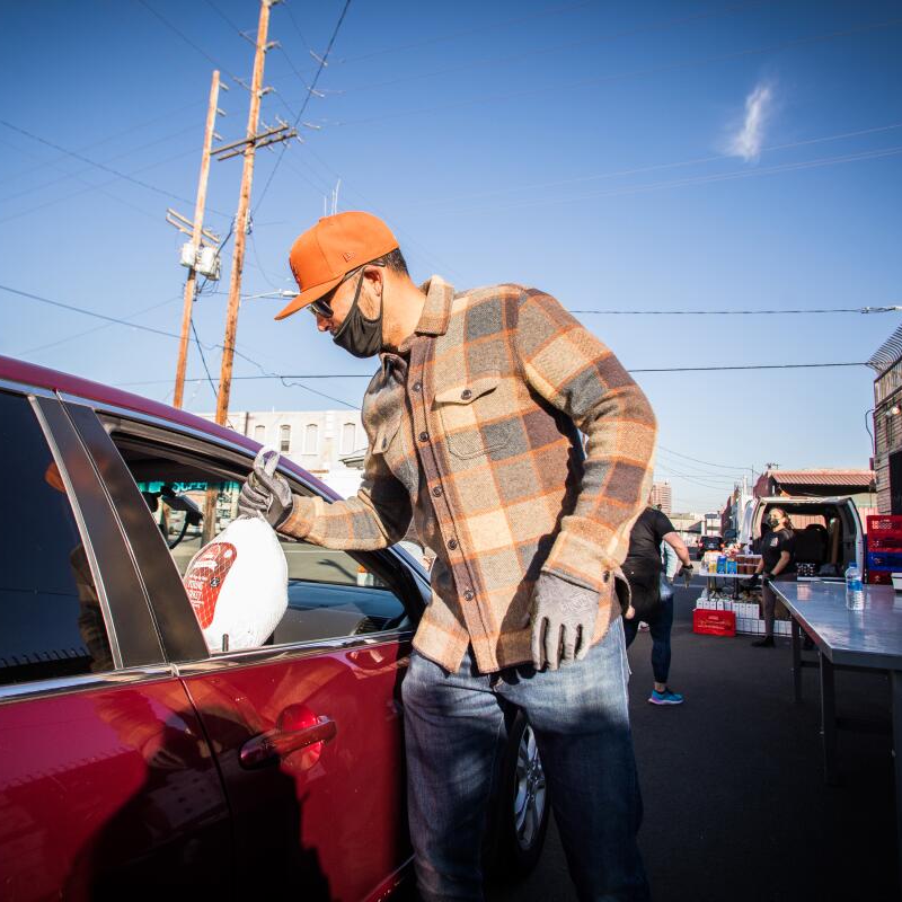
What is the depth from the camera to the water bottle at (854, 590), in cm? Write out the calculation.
Edge pixels: (852, 564), (856, 610)
Actual span parallel to the image plane: about 30.9 cm
Span in the image = sqrt((856 - 852)^2 + (610 - 564)^2) = 46 px
Focal length: about 700 px
Distance = focal length * actual span / span in the image = 700 * 30.9 / 46 = 470.2 cm
